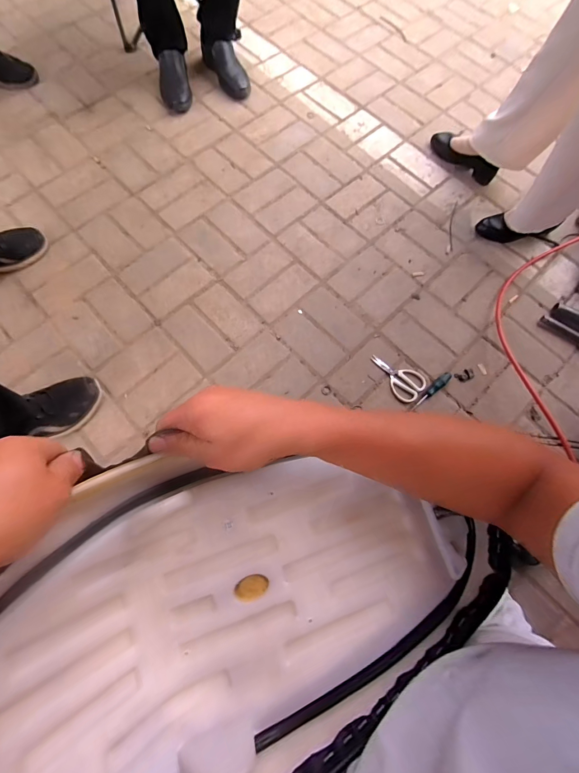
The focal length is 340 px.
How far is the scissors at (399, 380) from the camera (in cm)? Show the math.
Edge pixels: (370, 359), (427, 383)
True size parallel to the image plane ≈ 15.2 cm
Size in pixels = √((427 − 370)² + (383 − 359)²) = 62 px
Distance from the camera = focal length × true size ÷ size in pixels = 340 × 15.2 ÷ 62 = 83.4 cm
